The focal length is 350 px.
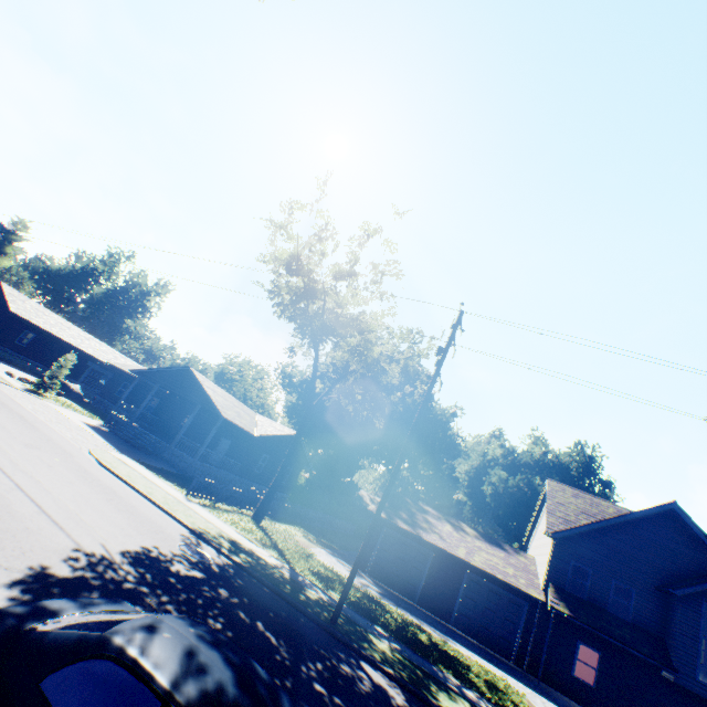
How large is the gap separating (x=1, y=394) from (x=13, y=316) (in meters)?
24.2

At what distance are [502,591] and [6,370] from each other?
131ft

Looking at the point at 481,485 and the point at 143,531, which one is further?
the point at 481,485

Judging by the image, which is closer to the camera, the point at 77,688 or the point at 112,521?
the point at 77,688

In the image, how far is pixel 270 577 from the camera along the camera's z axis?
472 inches

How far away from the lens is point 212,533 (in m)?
13.6

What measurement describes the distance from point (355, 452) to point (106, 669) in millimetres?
47554

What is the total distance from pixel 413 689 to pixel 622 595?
2662cm

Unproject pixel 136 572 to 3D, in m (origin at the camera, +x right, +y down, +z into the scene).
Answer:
(-4.88, 4.93, 7.95)

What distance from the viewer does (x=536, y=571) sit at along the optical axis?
22.2 metres

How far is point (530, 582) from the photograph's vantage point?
798 inches

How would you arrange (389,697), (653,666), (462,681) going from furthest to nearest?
(653,666) → (462,681) → (389,697)

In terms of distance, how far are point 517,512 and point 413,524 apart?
3479 centimetres

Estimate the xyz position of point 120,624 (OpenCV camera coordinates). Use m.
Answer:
(-2.17, 2.53, 3.29)

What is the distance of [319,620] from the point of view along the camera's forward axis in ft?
34.4

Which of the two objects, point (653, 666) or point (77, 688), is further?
point (653, 666)

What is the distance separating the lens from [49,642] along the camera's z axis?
304cm

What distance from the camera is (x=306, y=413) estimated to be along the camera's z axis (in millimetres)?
23406

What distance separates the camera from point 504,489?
5075 centimetres

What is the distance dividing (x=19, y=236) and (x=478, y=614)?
4280 inches

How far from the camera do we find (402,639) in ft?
42.6

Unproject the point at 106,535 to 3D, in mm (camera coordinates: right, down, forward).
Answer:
(-6302, 4639, 9023)

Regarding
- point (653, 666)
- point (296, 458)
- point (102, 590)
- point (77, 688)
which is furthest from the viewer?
point (296, 458)
